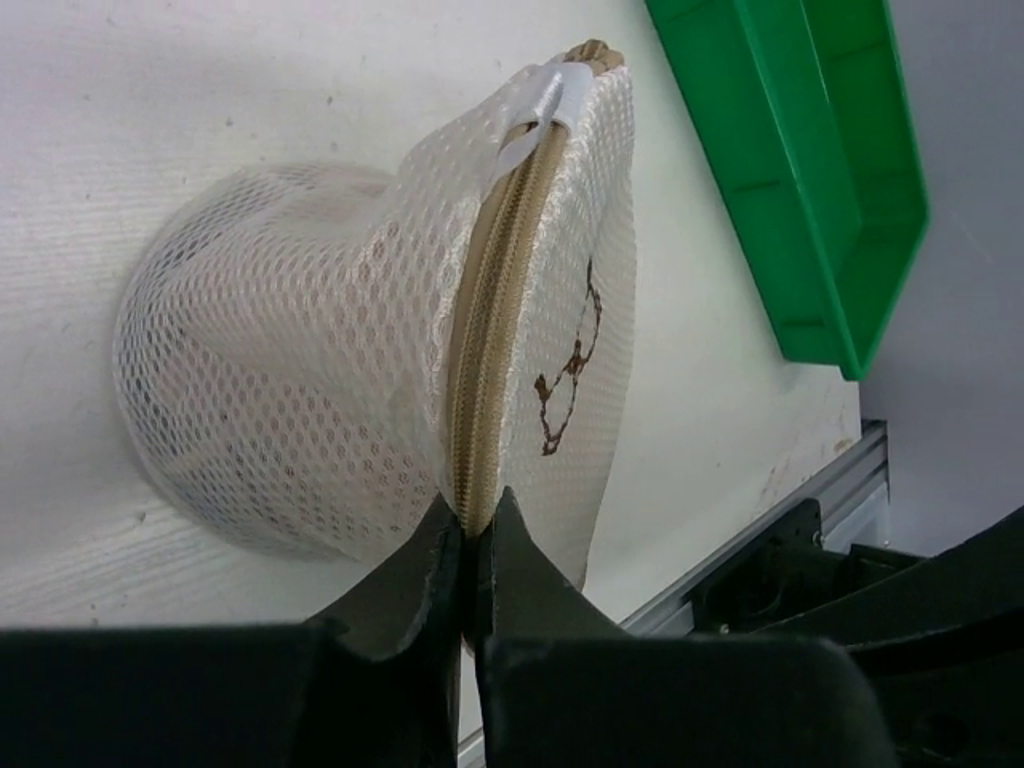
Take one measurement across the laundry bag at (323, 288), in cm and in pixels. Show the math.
Physical span ~ 16.8 cm
Edge pixels: (136, 272), (632, 315)
Apparent span = sqrt((632 - 136)**2 + (315 - 272)**2) = 498 px
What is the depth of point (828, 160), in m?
0.58
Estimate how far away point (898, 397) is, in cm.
68.5
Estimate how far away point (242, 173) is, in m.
0.23
